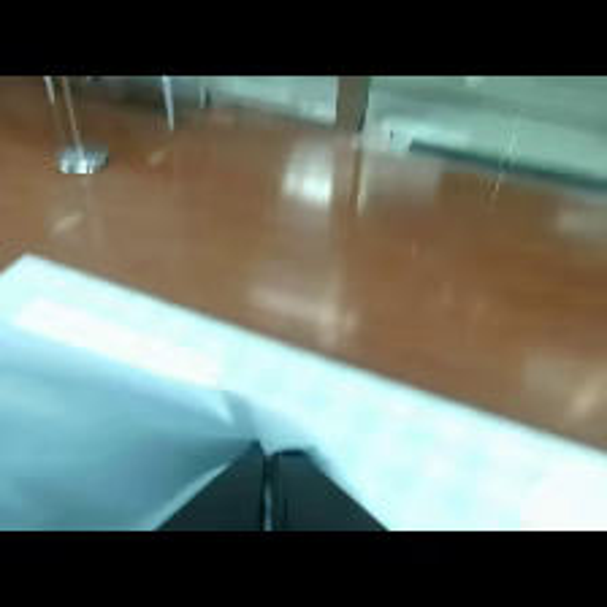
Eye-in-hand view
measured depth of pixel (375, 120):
1.165 m
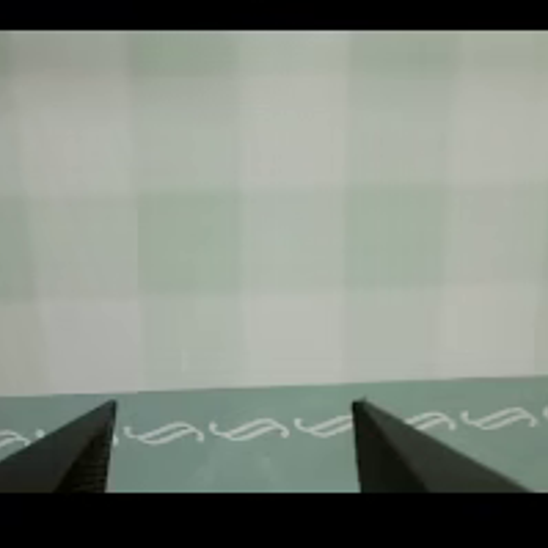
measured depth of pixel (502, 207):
0.263 m
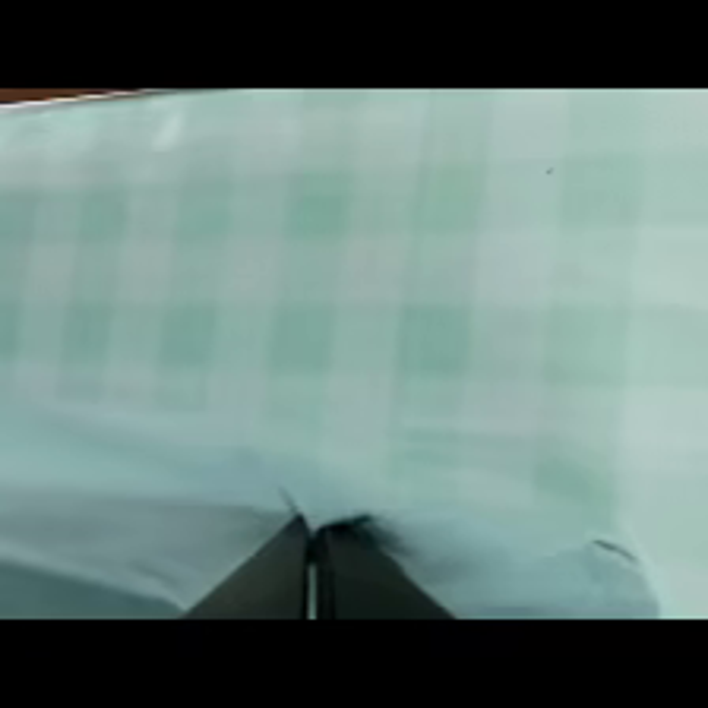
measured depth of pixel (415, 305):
0.405 m
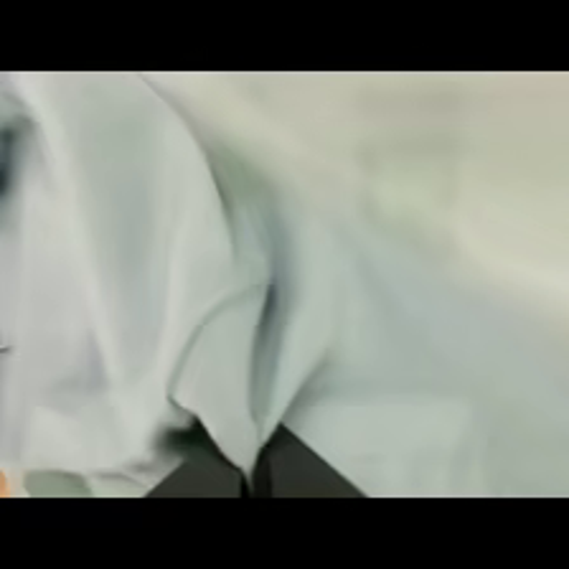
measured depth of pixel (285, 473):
0.146 m
